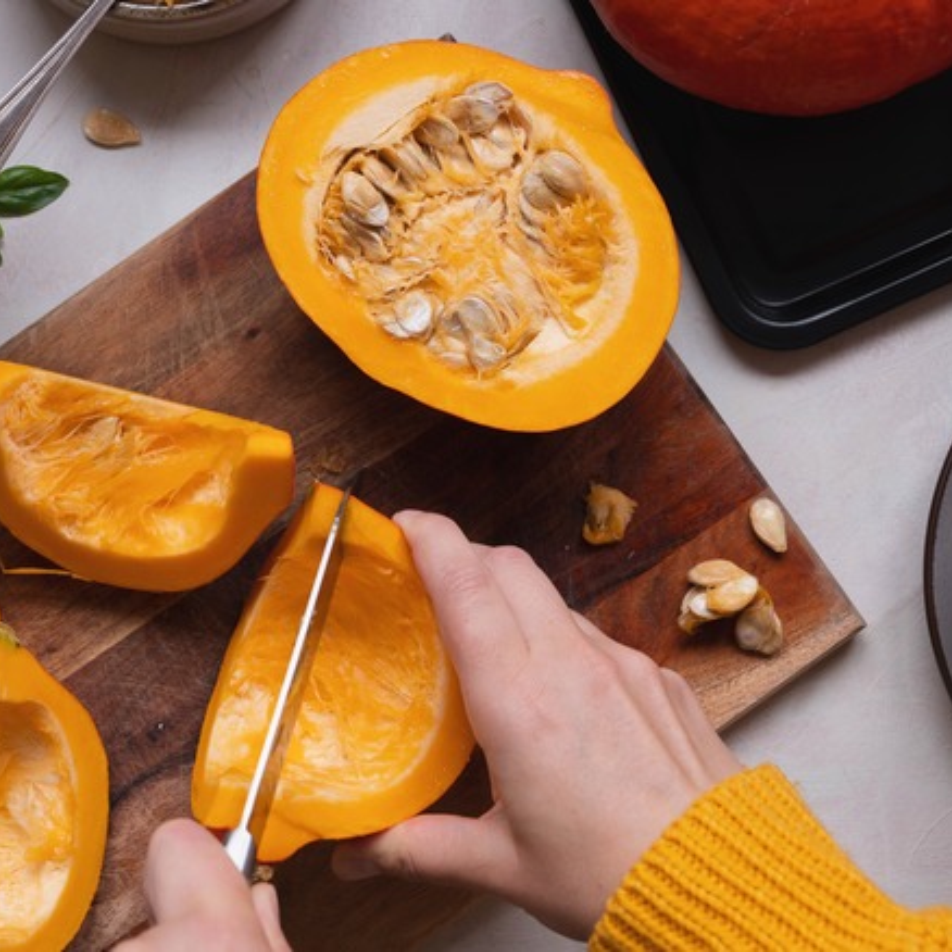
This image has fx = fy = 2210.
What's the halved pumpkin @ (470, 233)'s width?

6.1 inches.

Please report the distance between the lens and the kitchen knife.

30.3 inches.

